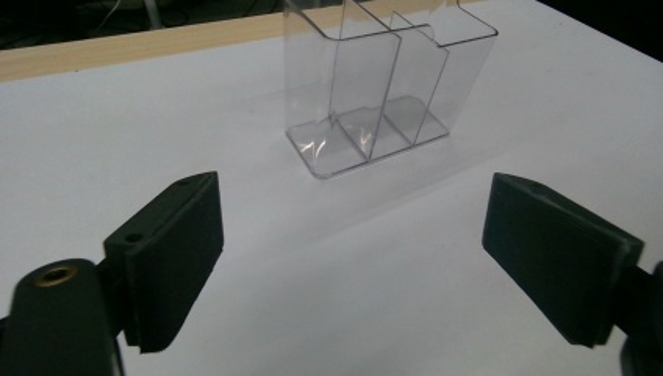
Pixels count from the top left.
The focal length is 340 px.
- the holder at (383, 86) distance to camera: 0.198 m
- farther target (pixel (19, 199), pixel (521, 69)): Pixel (521, 69)
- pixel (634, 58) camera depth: 0.406 m
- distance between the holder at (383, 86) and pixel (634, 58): 0.404 m
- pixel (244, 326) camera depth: 0.171 m
